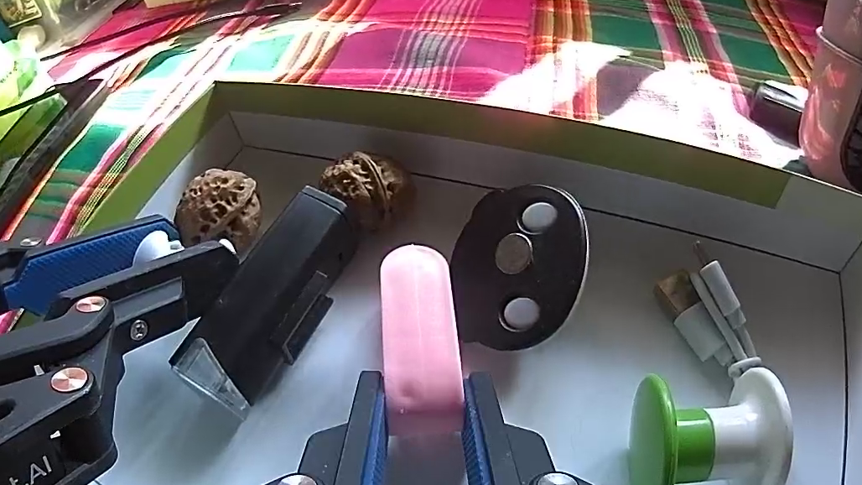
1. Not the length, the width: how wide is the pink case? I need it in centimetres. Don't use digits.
two centimetres
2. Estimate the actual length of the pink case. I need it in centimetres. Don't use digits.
five centimetres
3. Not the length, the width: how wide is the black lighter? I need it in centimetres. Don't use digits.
three centimetres
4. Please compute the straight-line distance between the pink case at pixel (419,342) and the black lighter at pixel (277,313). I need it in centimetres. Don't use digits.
four centimetres
